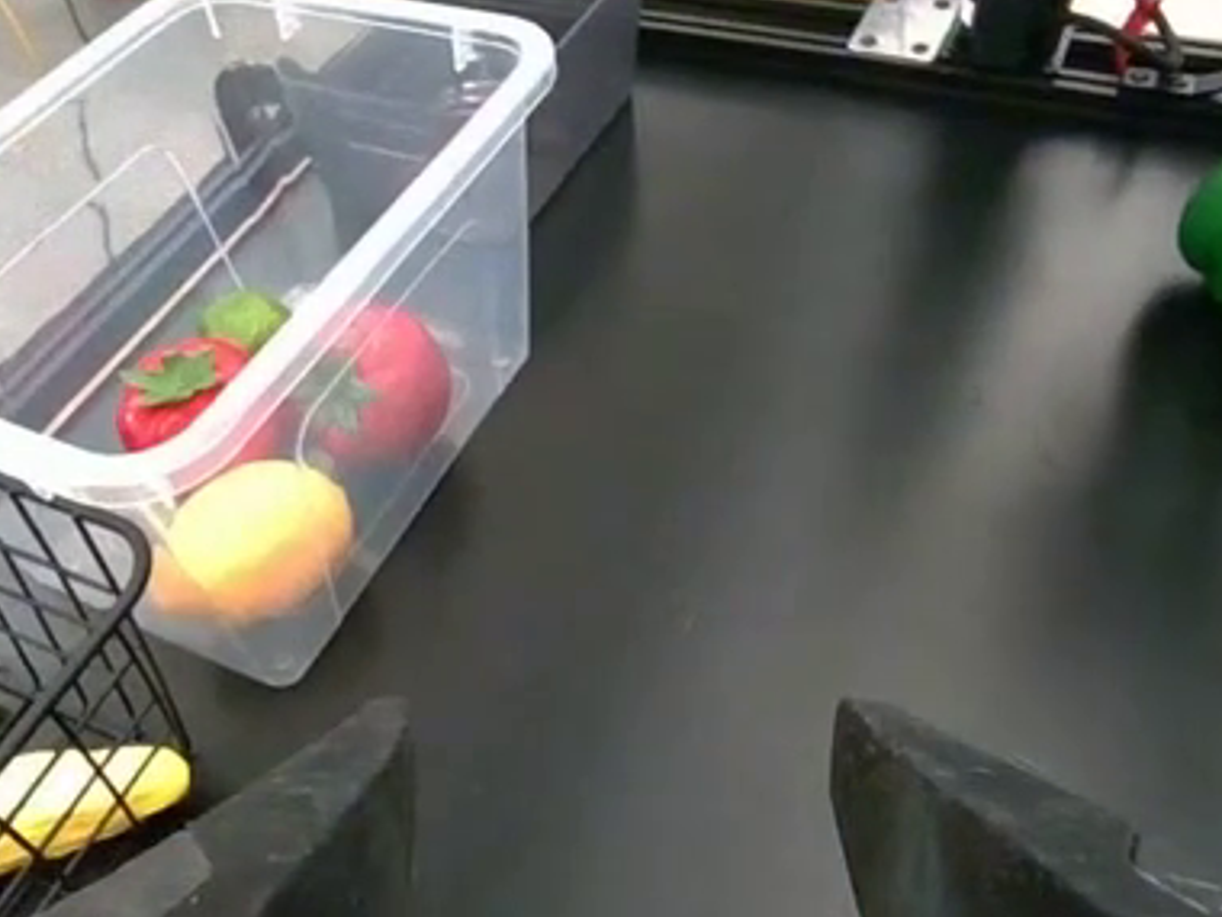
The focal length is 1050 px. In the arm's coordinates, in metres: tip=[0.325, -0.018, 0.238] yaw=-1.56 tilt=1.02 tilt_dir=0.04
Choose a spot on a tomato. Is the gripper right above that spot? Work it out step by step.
Tomato: at (381, 371)
Where the gripper would land: below the picture
Offset right in the picture: about -0.073 m
Offset up in the picture: about 0.227 m
Picture right, in the arm's axes = (cos(yaw), sin(yaw)) = (cos(-1.56), sin(-1.56)) = (0.011, -1.000)
Picture up, in the arm's axes = (-sin(yaw), cos(yaw)) = (1.000, 0.011)
Move = offset right * picture right + offset up * picture up = -0.073 * (0.011, -1.000) + 0.227 * (1.000, 0.011) = (0.226, 0.075) m
Goal = tip + move = (0.325, -0.018) + (0.226, 0.075) = (0.551, 0.057) m
Distance to move = sqrt(0.226^2 + 0.075^2) = 0.238 m
Lined up (within 0.02 m)? 0.238 >= 0.02, so no
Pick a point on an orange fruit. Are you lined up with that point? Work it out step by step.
Orange fruit: at (252, 545)
Where the gripper would land: below the picture
Offset right in the picture: about -0.111 m
Offset up in the picture: about 0.160 m
Picture right, in the arm's axes = (cos(yaw), sin(yaw)) = (cos(-1.56), sin(-1.56)) = (0.011, -1.000)
Picture up, in the arm's axes = (-sin(yaw), cos(yaw)) = (1.000, 0.011)
Move = offset right * picture right + offset up * picture up = -0.111 * (0.011, -1.000) + 0.160 * (1.000, 0.011) = (0.159, 0.113) m
Goal = tip + move = (0.325, -0.018) + (0.159, 0.113) = (0.484, 0.095) m
Distance to move = sqrt(0.159^2 + 0.113^2) = 0.195 m
Lined up (within 0.02 m)? 0.195 >= 0.02, so no
